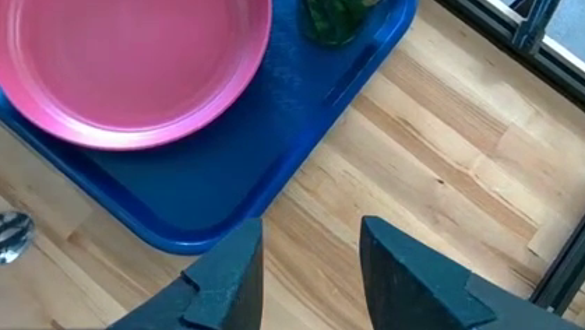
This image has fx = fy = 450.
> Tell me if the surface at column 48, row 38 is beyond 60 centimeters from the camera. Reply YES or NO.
NO.
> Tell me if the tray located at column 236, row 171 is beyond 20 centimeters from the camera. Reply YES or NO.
YES.
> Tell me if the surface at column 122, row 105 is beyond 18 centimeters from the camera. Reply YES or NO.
YES.
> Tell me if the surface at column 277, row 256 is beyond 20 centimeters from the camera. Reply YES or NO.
YES.
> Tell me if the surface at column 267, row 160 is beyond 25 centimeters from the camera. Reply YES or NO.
YES.
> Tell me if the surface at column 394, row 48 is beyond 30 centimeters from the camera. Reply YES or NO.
YES.
